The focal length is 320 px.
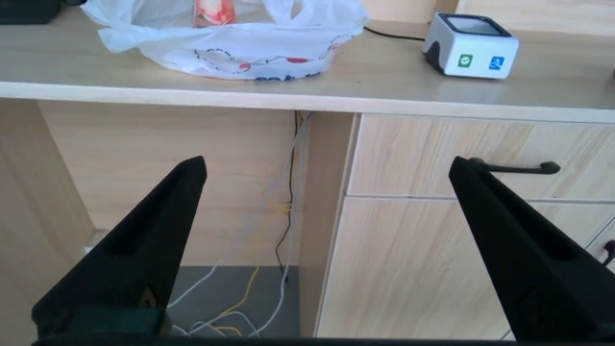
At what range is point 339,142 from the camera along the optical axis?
1.561 feet

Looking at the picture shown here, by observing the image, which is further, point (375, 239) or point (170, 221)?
point (375, 239)

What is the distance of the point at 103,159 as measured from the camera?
95.0cm

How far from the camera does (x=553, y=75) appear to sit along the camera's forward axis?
0.506 metres

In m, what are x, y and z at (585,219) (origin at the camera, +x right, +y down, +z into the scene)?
(0.472, 0.064, 0.533)

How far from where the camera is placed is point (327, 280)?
580mm

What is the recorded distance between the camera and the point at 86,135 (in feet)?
2.943

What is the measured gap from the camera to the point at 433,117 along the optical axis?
0.386m

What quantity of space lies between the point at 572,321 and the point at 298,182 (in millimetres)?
930

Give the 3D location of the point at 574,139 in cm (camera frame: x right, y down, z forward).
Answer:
(35.8, -5.7, 42.0)

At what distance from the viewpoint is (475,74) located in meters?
0.447

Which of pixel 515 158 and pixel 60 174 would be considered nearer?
pixel 515 158

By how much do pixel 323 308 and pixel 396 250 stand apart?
202 mm

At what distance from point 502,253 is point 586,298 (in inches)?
1.06

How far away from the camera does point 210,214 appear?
43.61 inches

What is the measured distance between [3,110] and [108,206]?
429mm

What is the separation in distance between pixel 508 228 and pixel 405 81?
369 millimetres

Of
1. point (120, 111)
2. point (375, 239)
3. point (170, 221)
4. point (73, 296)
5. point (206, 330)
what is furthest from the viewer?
point (206, 330)

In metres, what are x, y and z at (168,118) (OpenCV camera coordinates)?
(-0.393, -0.176, 0.874)

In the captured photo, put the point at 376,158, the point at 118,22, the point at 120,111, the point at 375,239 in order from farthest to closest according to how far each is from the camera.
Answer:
the point at 120,111 > the point at 375,239 > the point at 376,158 > the point at 118,22

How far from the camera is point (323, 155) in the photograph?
2.048ft

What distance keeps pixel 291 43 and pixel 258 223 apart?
32.67 inches

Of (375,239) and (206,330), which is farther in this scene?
(206,330)
